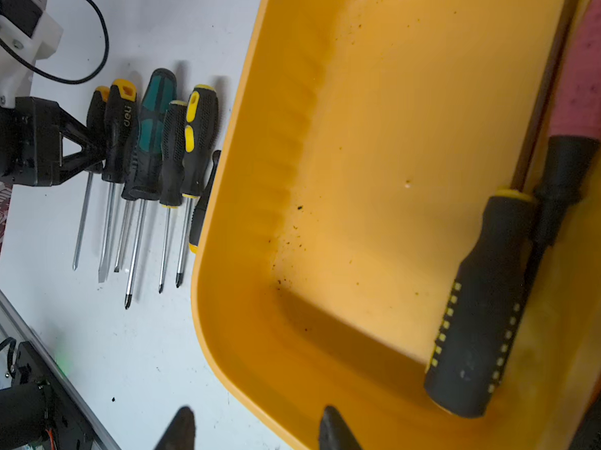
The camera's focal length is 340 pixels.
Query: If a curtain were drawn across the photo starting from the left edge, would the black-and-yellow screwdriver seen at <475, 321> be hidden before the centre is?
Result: no
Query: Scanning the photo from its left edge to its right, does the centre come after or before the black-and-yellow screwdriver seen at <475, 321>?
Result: before
